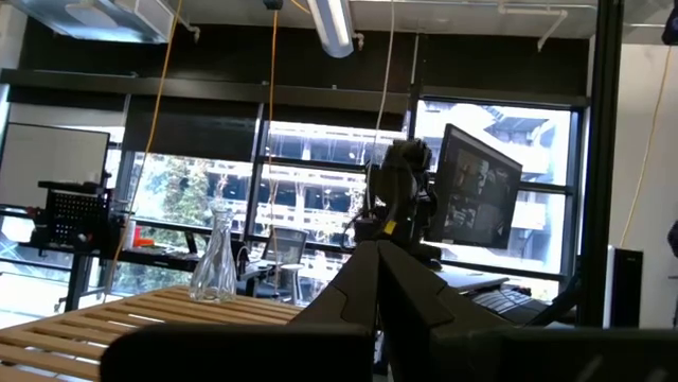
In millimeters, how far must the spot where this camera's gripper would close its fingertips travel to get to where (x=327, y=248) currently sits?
3277

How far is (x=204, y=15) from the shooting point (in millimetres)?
3380

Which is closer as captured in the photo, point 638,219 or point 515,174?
point 515,174

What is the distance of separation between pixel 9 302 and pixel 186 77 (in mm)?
2653

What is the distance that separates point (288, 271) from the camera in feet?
9.963

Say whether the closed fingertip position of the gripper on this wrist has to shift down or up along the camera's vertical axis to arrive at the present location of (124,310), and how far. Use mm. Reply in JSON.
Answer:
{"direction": "down", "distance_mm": 115}

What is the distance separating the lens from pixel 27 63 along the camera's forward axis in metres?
3.554

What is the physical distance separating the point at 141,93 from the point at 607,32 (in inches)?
151.76

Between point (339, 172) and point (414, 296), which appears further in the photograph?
point (339, 172)

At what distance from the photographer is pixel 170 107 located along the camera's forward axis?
137.24 inches

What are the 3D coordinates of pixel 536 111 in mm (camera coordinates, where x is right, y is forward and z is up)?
(1863, 3262, 793)

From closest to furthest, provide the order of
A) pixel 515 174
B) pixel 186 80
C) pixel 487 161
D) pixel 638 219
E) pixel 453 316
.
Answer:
pixel 453 316 < pixel 487 161 < pixel 515 174 < pixel 638 219 < pixel 186 80

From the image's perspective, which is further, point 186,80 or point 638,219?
point 186,80

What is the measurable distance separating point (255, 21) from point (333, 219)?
209.7 cm

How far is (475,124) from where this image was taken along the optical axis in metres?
3.296

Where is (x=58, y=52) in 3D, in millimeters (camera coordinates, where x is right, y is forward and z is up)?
(-2958, 3541, 1483)

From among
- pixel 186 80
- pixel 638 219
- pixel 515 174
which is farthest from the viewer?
pixel 186 80

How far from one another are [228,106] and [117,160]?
126.7 cm

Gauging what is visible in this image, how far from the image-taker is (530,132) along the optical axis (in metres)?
3.263

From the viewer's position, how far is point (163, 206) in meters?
3.432

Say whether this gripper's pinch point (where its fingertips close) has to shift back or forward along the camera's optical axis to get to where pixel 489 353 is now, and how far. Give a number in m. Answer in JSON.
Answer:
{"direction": "back", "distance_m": 0.069}

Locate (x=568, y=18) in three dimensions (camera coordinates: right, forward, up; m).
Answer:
(1.986, 2.977, 1.545)

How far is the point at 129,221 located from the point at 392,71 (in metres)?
2.565

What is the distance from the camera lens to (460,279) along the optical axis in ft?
4.014

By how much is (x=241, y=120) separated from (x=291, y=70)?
2.327 feet

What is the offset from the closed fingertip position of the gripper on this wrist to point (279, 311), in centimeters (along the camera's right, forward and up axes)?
(-9.7, 36.4, -14.2)

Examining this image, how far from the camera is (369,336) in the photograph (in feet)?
0.111
